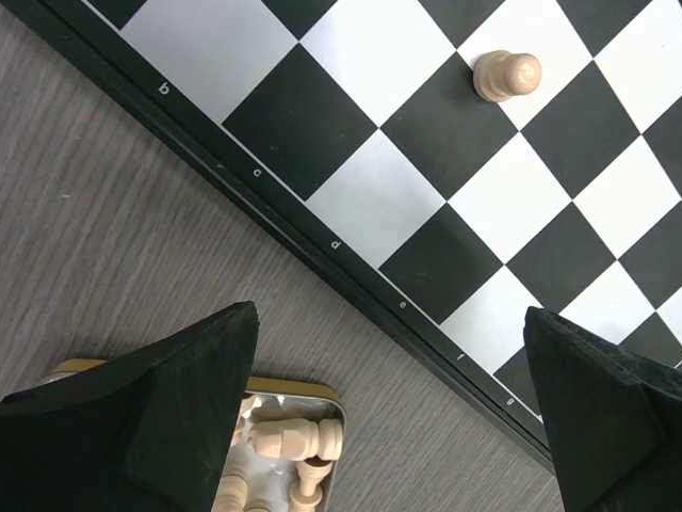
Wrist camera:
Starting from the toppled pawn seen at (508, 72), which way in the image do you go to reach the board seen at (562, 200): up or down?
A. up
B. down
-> B. down
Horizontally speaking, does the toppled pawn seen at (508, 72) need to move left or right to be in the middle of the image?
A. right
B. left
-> B. left
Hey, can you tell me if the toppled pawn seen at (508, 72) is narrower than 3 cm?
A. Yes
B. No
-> A. Yes
